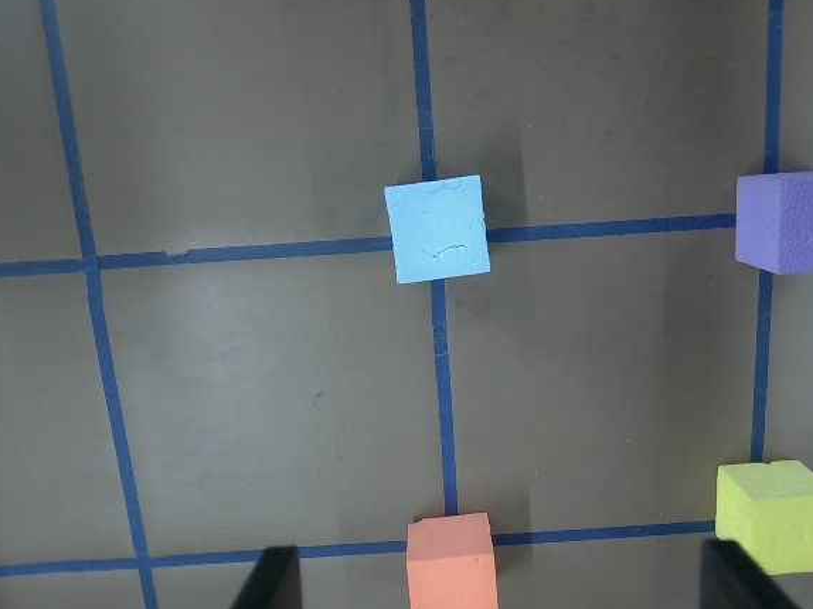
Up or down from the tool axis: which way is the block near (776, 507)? down
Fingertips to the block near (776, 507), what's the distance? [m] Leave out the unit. 0.36
